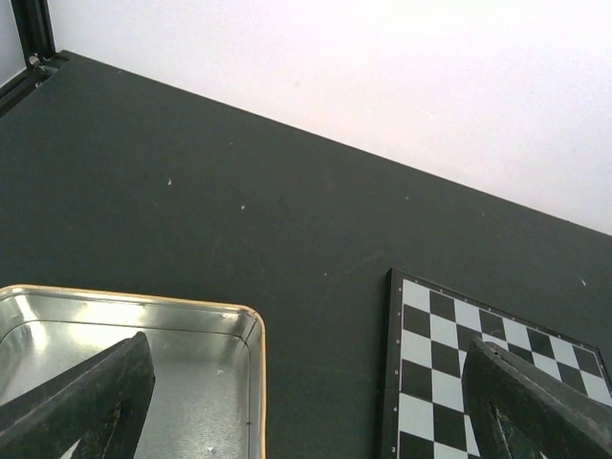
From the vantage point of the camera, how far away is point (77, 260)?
327mm

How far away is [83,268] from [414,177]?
1.527ft

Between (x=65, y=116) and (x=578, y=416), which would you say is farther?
(x=65, y=116)

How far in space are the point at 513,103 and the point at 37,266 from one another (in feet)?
2.056

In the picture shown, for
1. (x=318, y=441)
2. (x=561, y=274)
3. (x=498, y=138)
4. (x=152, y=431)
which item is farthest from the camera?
(x=498, y=138)

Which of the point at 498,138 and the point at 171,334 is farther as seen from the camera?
the point at 498,138

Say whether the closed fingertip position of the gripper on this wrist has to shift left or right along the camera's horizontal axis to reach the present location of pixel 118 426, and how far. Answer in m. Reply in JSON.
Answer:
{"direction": "left", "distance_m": 0.042}

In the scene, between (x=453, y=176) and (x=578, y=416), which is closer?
(x=578, y=416)

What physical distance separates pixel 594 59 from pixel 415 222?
323mm

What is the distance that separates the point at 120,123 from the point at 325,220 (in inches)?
10.94

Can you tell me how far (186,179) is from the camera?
430 mm

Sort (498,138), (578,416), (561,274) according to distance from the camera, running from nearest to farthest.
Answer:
(578,416), (561,274), (498,138)

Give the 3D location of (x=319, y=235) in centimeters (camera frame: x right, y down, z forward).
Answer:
(1.4, 0.4, 44.0)

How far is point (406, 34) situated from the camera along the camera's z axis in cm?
49.6

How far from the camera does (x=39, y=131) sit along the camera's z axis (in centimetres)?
40.6

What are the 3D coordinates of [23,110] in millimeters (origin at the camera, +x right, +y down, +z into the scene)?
(-321, -137, 419)

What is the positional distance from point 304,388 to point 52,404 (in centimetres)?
28.1

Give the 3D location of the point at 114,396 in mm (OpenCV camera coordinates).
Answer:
(-40, 34, 78)

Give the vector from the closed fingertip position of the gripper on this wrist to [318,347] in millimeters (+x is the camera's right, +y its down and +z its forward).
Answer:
(10, 74, 252)

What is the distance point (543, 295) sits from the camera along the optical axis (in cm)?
50.5

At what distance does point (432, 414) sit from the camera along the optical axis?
0.323 meters

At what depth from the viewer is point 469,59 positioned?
513 millimetres

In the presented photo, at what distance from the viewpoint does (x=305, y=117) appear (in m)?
0.602

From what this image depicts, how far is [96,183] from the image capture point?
0.386 m

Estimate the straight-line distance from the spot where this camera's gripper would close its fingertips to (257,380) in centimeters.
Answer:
19.2

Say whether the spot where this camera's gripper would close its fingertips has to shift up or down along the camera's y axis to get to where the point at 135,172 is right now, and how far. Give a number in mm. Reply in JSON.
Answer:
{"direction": "up", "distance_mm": 99}

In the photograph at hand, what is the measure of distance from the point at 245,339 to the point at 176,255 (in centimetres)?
11.1
